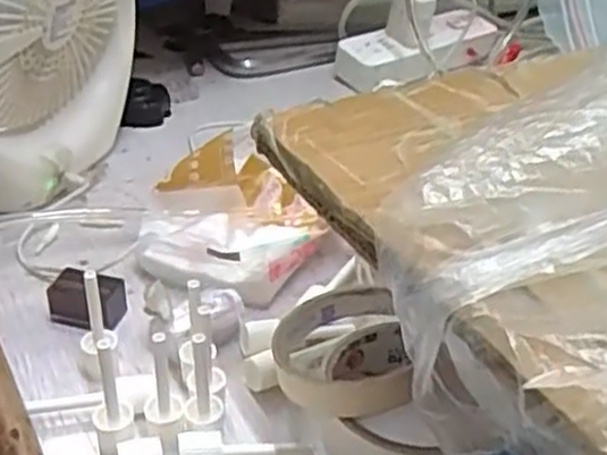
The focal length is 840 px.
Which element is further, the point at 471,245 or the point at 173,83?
the point at 173,83

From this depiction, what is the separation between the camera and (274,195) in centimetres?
54.0

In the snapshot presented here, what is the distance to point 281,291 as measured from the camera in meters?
0.504

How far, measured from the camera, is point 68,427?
41.8 cm

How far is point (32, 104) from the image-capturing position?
56.5 centimetres

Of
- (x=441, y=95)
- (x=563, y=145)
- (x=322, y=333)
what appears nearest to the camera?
(x=563, y=145)

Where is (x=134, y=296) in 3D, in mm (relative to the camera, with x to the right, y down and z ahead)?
(-100, 41, 493)

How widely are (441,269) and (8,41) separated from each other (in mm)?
341

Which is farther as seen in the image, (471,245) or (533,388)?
(471,245)

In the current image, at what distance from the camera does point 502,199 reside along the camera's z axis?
10.25 inches

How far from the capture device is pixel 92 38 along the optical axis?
59.3 centimetres

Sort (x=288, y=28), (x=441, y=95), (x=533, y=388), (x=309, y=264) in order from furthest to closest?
1. (x=288, y=28)
2. (x=309, y=264)
3. (x=441, y=95)
4. (x=533, y=388)

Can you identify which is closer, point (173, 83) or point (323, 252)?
point (323, 252)

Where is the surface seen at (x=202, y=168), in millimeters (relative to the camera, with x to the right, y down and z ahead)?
(-64, -37, 526)

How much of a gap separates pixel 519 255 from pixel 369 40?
517mm

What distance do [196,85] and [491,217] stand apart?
0.523 m

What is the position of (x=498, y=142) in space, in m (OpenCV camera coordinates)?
(0.064, -0.028, 0.278)

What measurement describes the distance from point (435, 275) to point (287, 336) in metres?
0.178

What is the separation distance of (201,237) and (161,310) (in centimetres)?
5.1

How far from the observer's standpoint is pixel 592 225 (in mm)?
250

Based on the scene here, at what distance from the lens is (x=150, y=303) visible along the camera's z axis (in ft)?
1.459

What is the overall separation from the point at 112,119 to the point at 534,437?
439mm

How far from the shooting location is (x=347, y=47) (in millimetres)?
732
